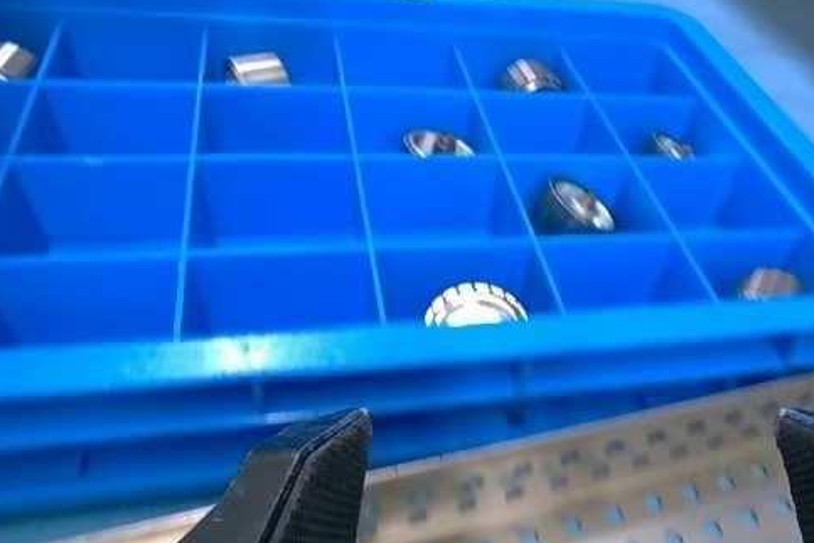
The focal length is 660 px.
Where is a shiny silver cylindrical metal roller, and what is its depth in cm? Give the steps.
Pixel: (423, 142)
Endpoints: (405, 143), (467, 143)
Size in the image = 467 - 405 = 62 px
Physical size ≈ 2.5 cm
Distance from the camera = focal length * physical size / size in the image = 660 * 2.5 / 62 = 26.6 cm
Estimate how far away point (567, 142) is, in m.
0.302
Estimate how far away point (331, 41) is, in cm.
28.9
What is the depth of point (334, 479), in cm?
8.6
